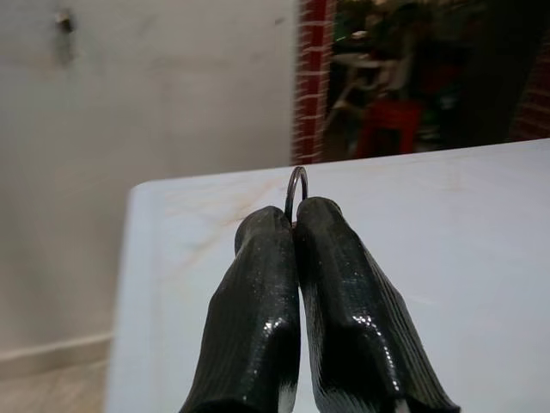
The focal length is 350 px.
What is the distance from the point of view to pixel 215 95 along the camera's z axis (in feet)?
2.65

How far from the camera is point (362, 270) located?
66 mm

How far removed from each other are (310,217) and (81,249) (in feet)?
3.01

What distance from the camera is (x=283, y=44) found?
79.9cm

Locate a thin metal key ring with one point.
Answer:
[297, 184]

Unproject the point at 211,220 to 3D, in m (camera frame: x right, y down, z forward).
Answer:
(-0.066, 0.021, 0.370)

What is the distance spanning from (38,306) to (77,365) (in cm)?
23.2

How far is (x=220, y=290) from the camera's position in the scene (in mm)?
70

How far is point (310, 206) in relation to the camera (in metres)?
0.10

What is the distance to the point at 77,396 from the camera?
0.92m

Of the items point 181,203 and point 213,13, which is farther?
point 213,13

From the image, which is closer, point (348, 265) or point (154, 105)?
point (348, 265)

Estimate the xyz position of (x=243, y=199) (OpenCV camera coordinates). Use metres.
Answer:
(-0.036, -0.002, 0.410)

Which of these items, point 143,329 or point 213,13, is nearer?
point 143,329

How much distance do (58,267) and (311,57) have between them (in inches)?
31.22

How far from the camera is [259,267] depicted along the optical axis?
0.221 feet

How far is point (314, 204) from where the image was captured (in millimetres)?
95

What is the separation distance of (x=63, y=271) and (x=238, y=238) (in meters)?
0.94
